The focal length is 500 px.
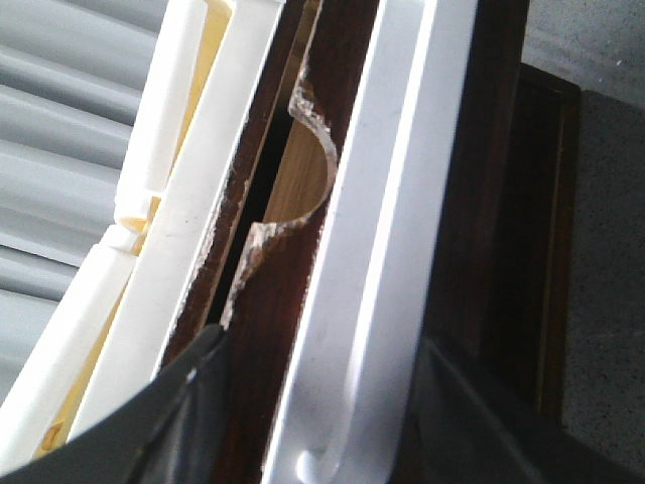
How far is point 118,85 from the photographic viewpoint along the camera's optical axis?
83.1 centimetres

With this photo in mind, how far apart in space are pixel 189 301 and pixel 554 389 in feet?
0.646

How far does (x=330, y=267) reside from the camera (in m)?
0.138

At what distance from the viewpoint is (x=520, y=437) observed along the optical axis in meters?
0.073

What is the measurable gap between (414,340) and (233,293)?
5.3 cm

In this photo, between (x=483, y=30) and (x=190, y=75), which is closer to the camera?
(x=483, y=30)

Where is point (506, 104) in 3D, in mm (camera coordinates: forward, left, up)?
(142, -52, 33)

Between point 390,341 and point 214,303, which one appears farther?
point 214,303

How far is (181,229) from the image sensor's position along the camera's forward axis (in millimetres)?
254

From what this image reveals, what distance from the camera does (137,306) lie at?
239 mm

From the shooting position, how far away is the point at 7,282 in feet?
2.294

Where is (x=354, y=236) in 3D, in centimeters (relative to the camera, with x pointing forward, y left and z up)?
(14.3, -0.9, -0.4)

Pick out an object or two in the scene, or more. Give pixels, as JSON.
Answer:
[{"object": "half-round notch", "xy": [297, 187]}]

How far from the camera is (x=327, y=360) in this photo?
0.433ft

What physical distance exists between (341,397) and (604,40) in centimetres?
33.4

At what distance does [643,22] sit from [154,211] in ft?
1.034

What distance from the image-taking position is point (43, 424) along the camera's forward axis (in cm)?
21.9

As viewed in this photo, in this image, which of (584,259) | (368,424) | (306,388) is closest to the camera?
(368,424)
